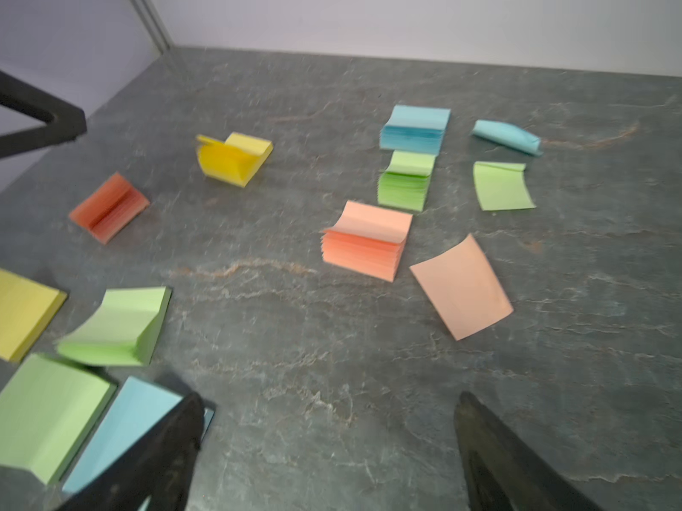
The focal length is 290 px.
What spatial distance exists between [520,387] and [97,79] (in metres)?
0.880

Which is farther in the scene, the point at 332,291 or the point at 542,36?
the point at 542,36

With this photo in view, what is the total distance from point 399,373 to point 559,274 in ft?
0.572

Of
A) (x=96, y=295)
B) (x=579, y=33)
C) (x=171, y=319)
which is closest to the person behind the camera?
(x=171, y=319)

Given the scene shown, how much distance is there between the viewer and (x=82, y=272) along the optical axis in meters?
0.347

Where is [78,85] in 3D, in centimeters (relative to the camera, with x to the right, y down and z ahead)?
(-54.8, -33.0, 55.9)

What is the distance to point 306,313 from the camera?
0.940ft

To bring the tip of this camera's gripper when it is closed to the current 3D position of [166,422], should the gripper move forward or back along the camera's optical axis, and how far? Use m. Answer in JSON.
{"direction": "back", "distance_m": 0.020}

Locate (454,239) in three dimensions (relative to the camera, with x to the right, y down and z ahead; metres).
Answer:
(0.118, -0.017, 0.309)

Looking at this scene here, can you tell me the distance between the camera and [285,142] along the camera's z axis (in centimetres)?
41.9

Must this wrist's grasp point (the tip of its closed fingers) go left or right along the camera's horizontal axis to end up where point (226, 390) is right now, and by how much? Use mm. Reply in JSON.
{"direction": "left", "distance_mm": 101}

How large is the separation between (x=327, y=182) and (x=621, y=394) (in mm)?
327

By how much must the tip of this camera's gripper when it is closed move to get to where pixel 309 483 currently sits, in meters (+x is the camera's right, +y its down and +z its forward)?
(-0.020, 0.113, 0.124)

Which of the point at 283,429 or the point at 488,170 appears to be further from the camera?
the point at 488,170

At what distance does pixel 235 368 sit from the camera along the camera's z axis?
26.7cm

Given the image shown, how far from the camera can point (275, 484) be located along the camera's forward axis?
222 mm

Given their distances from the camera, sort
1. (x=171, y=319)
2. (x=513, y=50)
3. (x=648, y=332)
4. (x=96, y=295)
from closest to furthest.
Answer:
(x=648, y=332) → (x=171, y=319) → (x=96, y=295) → (x=513, y=50)

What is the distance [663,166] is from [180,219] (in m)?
0.561

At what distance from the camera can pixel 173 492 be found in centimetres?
7.9

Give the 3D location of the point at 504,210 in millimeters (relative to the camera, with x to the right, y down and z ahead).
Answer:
(176, -46, 318)

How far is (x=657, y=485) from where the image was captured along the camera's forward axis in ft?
0.665

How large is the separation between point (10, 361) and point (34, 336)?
0.092ft

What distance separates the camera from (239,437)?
0.787 ft

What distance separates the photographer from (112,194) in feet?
1.185

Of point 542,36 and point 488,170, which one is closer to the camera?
point 488,170

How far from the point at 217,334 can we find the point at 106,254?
207mm

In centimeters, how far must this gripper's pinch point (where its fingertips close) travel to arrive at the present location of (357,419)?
16.1
